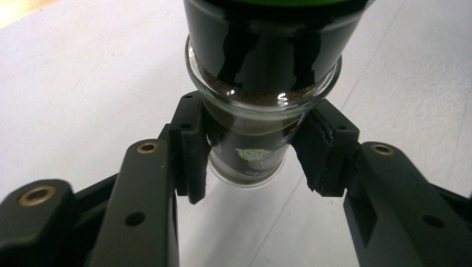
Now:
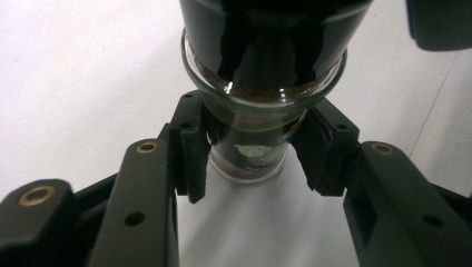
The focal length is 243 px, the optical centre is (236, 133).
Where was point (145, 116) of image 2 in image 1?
[145, 103]
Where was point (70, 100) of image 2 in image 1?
[89, 91]
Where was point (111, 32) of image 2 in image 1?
[120, 44]
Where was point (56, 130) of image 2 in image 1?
[79, 111]
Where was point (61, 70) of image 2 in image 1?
[82, 70]
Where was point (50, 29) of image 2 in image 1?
[72, 40]
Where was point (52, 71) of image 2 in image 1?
[75, 71]
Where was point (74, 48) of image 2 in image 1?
[91, 55]
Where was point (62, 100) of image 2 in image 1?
[83, 91]
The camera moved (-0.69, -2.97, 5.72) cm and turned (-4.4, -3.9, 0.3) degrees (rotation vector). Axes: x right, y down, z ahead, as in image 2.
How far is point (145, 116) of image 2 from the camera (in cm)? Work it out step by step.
In image 1: (145, 103)
Lens distortion: small
Corrected for the turn = (145, 103) rotated by (4.4, 3.9, -0.3) degrees = (162, 85)
Shift in y = 85 - 116 = -31 px
Pixels from centre = 85 - 133 = -48 px
Depth = (focal length * move down - pixels from centre * move ahead) / shift = (243 * (-2.97) - (-48) * 5.72) / (-31) = (-721.71 - (-274.56)) / (-31) = -447.15 / (-31) = 14.4 cm
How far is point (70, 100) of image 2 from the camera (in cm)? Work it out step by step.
In image 1: (89, 91)
Lens distortion: small
Corrected for the turn = (89, 91) rotated by (4.4, 3.9, -0.3) degrees = (108, 74)
Shift in x = 108 - 70 = 38 px
Pixels from centre = 108 - 236 = -128 px
Depth = (focal length * move right - pixels from centre * move ahead) / shift = (243 * (-0.69) - (-128) * 5.72) / 38 = (-167.67 - (-732.16)) / 38 = 564.49 / 38 = 14.9 cm
